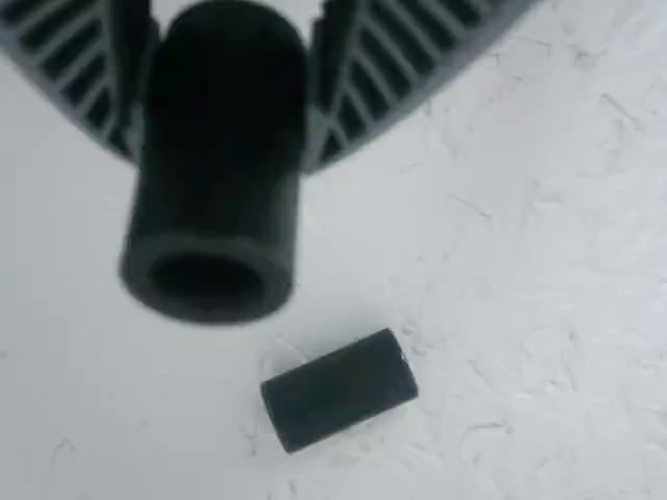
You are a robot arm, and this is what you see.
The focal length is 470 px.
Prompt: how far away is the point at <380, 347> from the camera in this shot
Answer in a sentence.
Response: The point at <380, 347> appears at a camera distance of 0.223 m.

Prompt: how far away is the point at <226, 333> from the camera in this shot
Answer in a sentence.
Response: The point at <226, 333> appears at a camera distance of 0.239 m.

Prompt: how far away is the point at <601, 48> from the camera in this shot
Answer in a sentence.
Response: The point at <601, 48> appears at a camera distance of 0.229 m.

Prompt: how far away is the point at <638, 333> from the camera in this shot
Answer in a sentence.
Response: The point at <638, 333> appears at a camera distance of 0.213 m.

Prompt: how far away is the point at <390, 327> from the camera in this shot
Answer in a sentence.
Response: The point at <390, 327> appears at a camera distance of 0.228 m.

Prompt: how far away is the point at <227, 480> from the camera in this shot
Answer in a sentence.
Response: The point at <227, 480> appears at a camera distance of 0.230 m.

